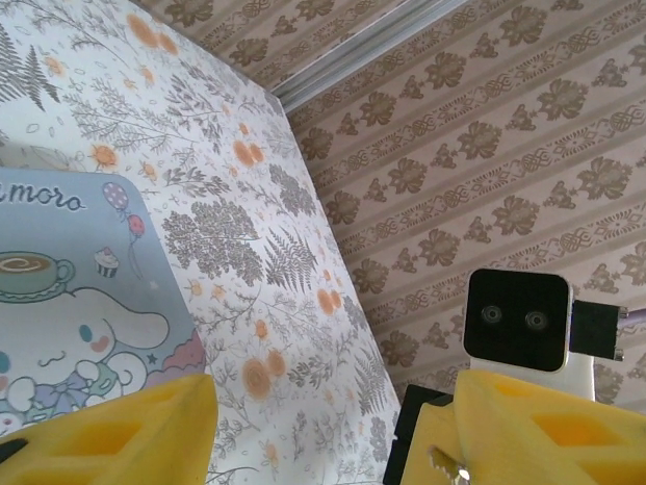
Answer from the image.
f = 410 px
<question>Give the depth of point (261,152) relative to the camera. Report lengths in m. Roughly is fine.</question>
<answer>0.61 metres</answer>
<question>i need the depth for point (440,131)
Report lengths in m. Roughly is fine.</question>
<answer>0.71 metres</answer>
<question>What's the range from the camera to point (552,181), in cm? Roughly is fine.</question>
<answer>64 centimetres</answer>
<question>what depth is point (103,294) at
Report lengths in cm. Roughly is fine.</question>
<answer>20 centimetres</answer>
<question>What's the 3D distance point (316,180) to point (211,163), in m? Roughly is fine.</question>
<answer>0.35 metres</answer>
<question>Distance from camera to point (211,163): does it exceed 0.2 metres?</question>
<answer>yes</answer>
